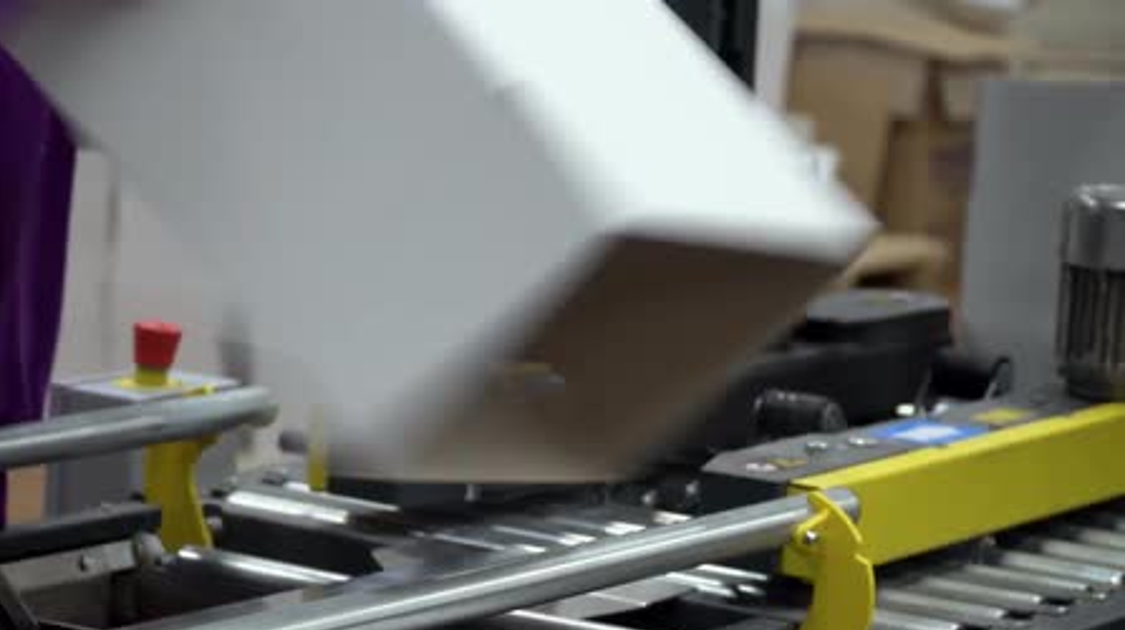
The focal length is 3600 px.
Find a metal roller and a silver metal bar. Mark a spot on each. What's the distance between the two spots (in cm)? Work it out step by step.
Metal roller: pixel (990, 595), depth: about 297.1 cm
Silver metal bar: pixel (493, 626), depth: about 278.4 cm
Gap in the image plane: about 41.6 cm
Depth gap = 297.1 - 278.4 = 18.7 cm
Straight-line distance = sqrt(gap in the image plane^2 + depth gap^2) = sqrt(41.6^2 + 18.7^2) = 45.6 cm
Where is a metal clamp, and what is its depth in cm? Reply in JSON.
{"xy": [831, 598], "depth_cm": 280.9}
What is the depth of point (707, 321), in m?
2.356
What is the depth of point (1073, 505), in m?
3.226
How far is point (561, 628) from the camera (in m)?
2.761
